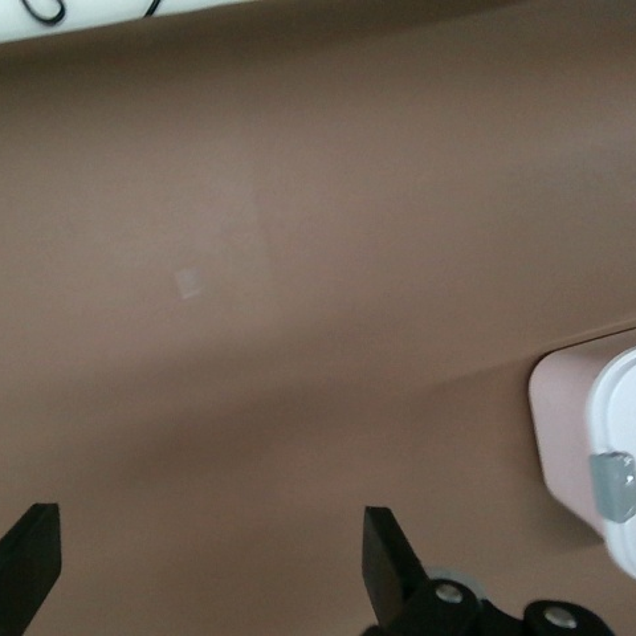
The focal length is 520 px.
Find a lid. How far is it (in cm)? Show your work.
Location: (627, 407)
Edge pixels: (626, 351), (626, 571)
Size in pixels = 571 - 351 = 220 px
True size ≈ 21.5 cm
Distance from the camera = focal length * true size / size in pixels = 520 * 21.5 / 220 = 50.8 cm
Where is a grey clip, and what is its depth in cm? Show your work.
Location: (615, 469)
Edge pixels: (610, 452), (622, 522)
Size in pixels = sqrt((622 - 610)^2 + (522 - 452)^2) = 71 px
True size ≈ 6.8 cm
Distance from the camera = focal length * true size / size in pixels = 520 * 6.8 / 71 = 49.8 cm
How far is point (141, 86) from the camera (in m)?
0.53
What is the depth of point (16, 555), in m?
0.12
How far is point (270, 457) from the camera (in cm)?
58.8
